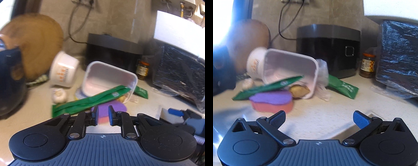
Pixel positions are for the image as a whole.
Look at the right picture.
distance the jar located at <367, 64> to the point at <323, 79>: 26.1 cm.
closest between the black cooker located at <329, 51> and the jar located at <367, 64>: The black cooker.
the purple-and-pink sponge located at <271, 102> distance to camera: 21.4 cm.
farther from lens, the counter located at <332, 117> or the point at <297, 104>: The point at <297, 104>.
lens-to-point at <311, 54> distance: 40.8 cm.
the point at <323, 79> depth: 31.0 cm.
